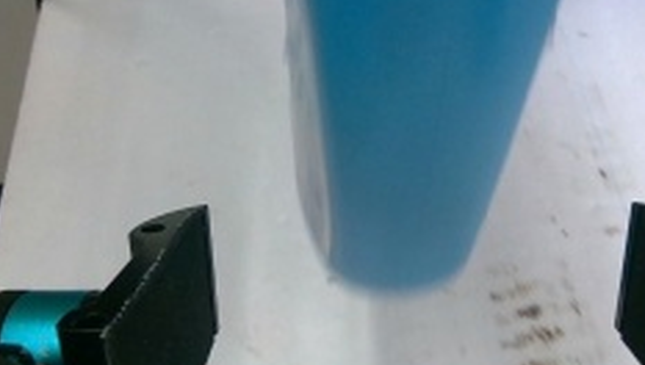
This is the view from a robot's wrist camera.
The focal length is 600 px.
### What's the camera depth reading for the surface at (239, 266), in cm? A rough figure will do.
27 centimetres.

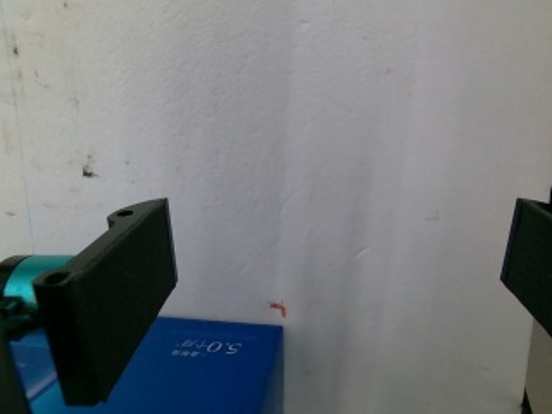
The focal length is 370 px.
### What's the camera depth reading for the surface at (337, 330), in cm? A rough figure will do.
21 centimetres.

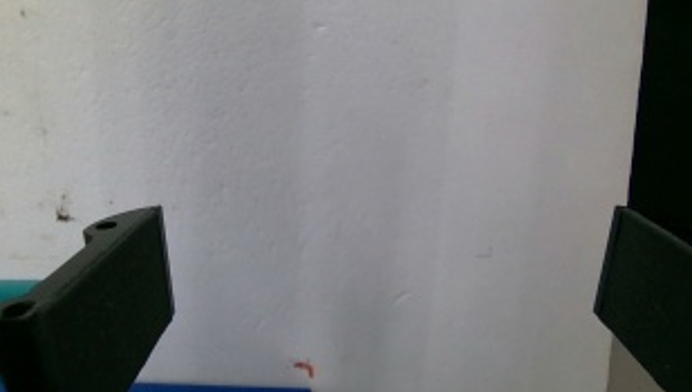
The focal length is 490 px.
### What's the camera depth reading for the surface at (574, 296), in cm? A rough figure will do.
22 centimetres.

